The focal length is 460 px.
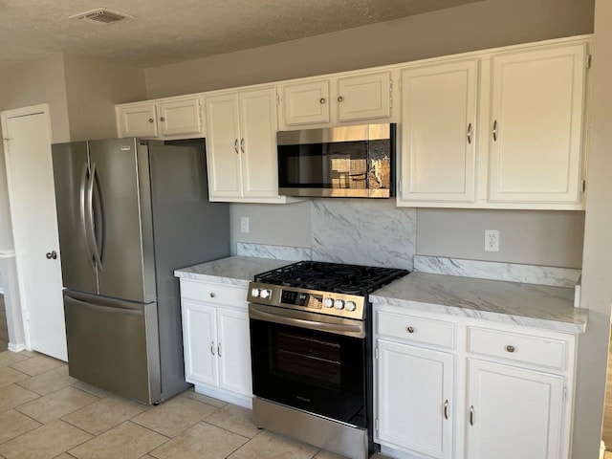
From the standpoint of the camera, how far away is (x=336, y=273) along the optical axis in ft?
9.50

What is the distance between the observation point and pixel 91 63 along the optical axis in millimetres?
3670

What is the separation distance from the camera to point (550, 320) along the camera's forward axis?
6.47 ft

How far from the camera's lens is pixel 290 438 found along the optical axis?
9.12 feet

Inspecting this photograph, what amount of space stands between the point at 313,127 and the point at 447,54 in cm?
90

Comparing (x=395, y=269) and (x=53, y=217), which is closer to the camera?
(x=395, y=269)

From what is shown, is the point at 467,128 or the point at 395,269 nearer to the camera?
the point at 467,128

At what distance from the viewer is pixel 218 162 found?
3299 millimetres

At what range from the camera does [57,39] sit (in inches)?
123

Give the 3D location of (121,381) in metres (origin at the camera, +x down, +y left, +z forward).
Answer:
(1.07, 1.30, 3.25)

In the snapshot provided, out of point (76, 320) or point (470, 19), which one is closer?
point (470, 19)

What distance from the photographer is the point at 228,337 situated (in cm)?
306

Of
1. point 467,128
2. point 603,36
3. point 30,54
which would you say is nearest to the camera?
point 603,36

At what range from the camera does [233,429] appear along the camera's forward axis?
114 inches

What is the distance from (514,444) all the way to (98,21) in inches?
127

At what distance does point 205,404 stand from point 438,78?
2579 millimetres

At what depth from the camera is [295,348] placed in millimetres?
2656

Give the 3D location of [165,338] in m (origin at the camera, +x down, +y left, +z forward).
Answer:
(0.77, 0.98, 3.22)

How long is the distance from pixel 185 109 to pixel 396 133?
1645 mm

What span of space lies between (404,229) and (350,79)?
0.99 metres

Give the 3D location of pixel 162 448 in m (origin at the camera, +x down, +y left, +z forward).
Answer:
(1.29, 0.85, 2.72)

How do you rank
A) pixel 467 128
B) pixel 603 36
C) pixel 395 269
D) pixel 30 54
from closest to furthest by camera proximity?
pixel 603 36 < pixel 467 128 < pixel 395 269 < pixel 30 54

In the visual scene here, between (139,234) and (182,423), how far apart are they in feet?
4.12
